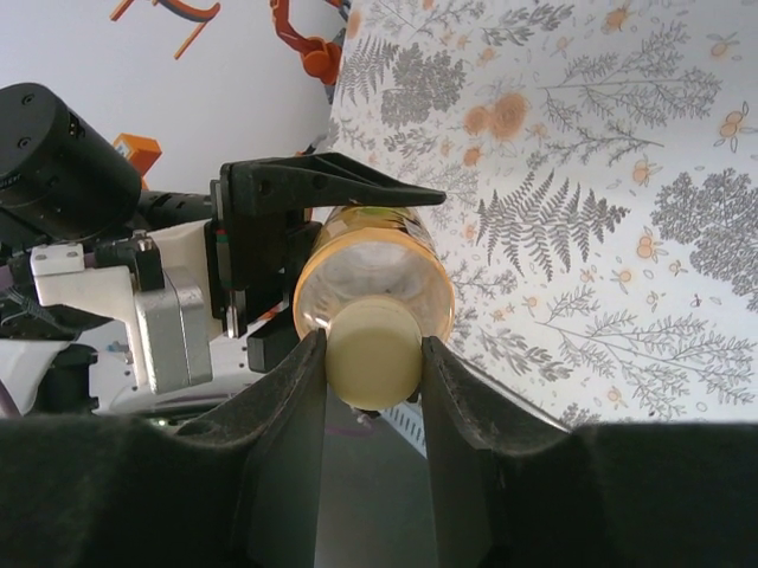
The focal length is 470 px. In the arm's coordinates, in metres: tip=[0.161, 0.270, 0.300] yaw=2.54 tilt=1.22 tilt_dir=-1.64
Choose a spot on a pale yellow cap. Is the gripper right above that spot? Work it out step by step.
Pale yellow cap: pixel (374, 334)
Spot straight below the gripper: (718, 330)
Error right in the image: about 0.014 m (measured parallel to the ground, though from here the point appears left of the landing spot)
Error up in the image: about 0.003 m
Image right, in the arm's axes = (cos(yaw), sin(yaw)) = (cos(2.54), sin(2.54)) = (-0.824, 0.566)
Image up, in the arm's axes = (-sin(yaw), cos(yaw)) = (-0.566, -0.824)
Move = error right * image right + error up * image up = 0.014 * (-0.824, 0.566) + 0.003 * (-0.566, -0.824) = (-0.013, 0.005) m
Goal = tip + move = (0.161, 0.270) + (-0.013, 0.005) = (0.148, 0.275) m
Length of the move = sqrt((-0.013)^2 + 0.005^2) = 0.014 m
Lined up (within 0.02 m)? 0.014 < 0.02, so yes
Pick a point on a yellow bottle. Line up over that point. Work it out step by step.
Yellow bottle: pixel (359, 260)
Spot straight below the gripper: (718, 330)
Error right in the image: about -0.017 m
Error up in the image: about 0.028 m
Image right, in the arm's axes = (cos(yaw), sin(yaw)) = (cos(2.54), sin(2.54)) = (-0.824, 0.566)
Image up, in the arm's axes = (-sin(yaw), cos(yaw)) = (-0.566, -0.824)
Move = error right * image right + error up * image up = -0.017 * (-0.824, 0.566) + 0.028 * (-0.566, -0.824) = (-0.002, -0.033) m
Goal = tip + move = (0.161, 0.270) + (-0.002, -0.033) = (0.159, 0.237) m
Length of the move = sqrt((-0.002)^2 + (-0.033)^2) = 0.033 m
Lined up before the move (within 0.02 m)? 0.033 >= 0.02, so no
